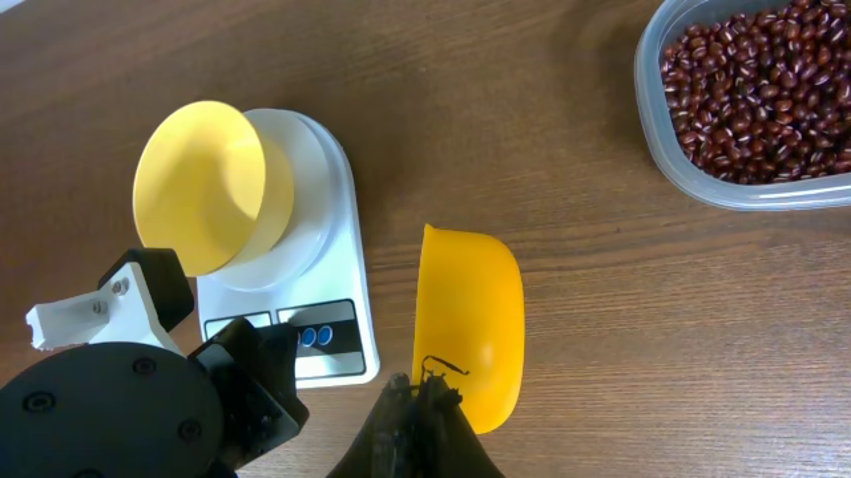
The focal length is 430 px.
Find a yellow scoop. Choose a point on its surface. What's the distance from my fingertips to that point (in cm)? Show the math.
Where the fingertips would meet: pixel (421, 396), depth ≈ 9.5 cm
Yellow scoop: pixel (471, 327), depth ≈ 11.6 cm
Forward = object depth - fingertip depth = 11.6 - 9.5 = 2.1 cm
Right of the fingertips ≈ 1.3 cm
Down from the fingertips ≈ -1.1 cm
Total distance = sqrt(forward^2 + right^2 + down^2) = sqrt(2.1^2 + 1.3^2 + (-1.1)^2) = 2.7 cm
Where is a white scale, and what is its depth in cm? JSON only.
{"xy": [299, 286], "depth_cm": 32.5}
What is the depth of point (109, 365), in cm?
13.2
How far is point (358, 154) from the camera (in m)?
0.35
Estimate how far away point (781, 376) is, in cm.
23.8
